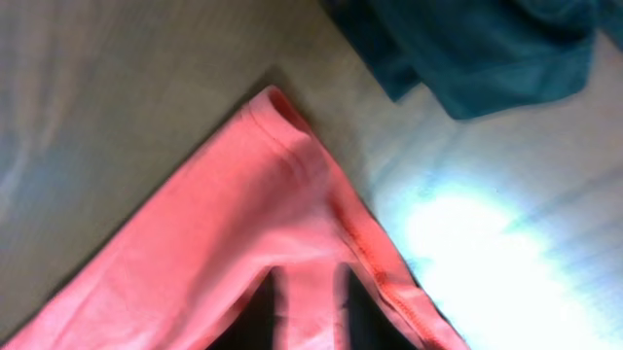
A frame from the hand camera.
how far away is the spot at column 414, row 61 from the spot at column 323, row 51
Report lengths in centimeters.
4.1 cm

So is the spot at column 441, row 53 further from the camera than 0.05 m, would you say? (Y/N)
Y

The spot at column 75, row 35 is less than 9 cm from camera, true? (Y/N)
N

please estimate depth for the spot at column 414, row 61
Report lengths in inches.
5.3 in

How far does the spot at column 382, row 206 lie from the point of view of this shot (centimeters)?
16.6 cm

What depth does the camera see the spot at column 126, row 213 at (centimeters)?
19.8 cm

